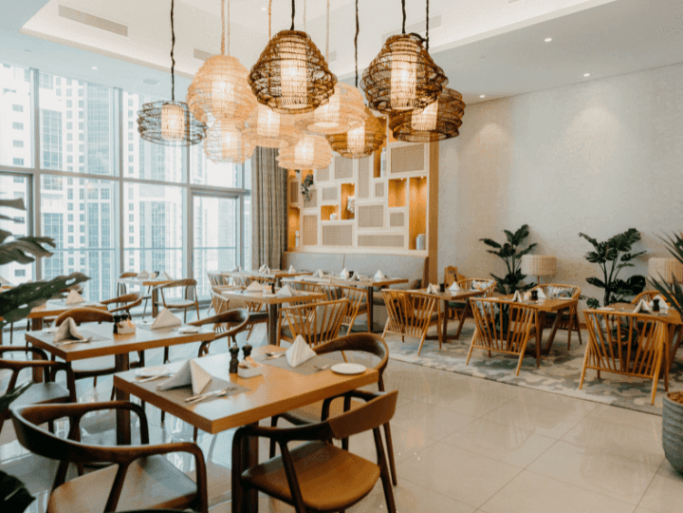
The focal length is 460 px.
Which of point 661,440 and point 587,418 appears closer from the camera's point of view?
point 661,440

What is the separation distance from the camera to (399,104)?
9.03ft

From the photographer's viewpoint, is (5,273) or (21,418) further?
(5,273)

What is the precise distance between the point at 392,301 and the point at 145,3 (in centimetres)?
556

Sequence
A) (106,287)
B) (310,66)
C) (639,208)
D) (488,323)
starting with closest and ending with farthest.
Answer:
1. (310,66)
2. (488,323)
3. (639,208)
4. (106,287)

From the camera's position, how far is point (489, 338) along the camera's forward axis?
16.1 feet

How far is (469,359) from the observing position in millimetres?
5188

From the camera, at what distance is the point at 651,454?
3008 millimetres

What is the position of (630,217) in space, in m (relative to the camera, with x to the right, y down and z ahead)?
(4.32, -0.59, 6.86)

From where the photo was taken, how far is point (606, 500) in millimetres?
2469

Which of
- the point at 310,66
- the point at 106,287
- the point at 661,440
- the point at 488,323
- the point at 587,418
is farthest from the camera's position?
the point at 106,287

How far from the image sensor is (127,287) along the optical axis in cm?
827

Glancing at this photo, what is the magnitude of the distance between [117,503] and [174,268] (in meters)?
8.11

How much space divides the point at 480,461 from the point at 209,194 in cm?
809

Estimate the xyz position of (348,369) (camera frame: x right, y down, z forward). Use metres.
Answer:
(0.03, 0.54, 2.21)

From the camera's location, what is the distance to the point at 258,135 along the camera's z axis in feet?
12.9

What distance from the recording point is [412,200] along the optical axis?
858 centimetres

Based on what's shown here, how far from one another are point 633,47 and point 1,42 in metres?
8.15

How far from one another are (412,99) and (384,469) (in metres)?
2.01

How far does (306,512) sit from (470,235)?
7432 millimetres

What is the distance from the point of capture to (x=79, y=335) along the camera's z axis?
282 cm

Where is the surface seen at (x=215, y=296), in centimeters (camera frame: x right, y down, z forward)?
(-138, 44, 504)

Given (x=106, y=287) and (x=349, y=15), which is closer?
(x=349, y=15)
